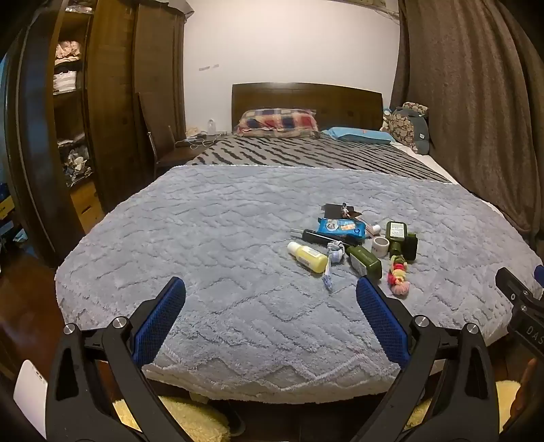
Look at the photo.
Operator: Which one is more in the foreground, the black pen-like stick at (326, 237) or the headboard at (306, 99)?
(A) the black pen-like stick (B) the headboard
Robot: A
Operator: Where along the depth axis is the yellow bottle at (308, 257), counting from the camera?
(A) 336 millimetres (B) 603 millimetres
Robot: A
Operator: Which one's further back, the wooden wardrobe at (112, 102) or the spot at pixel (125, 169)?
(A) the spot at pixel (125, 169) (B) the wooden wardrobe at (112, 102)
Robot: A
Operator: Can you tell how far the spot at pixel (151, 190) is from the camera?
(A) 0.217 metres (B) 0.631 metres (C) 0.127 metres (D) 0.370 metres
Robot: B
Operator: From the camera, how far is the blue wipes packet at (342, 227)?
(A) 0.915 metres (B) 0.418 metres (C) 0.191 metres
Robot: B
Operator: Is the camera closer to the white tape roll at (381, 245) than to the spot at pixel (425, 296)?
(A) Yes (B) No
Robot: B
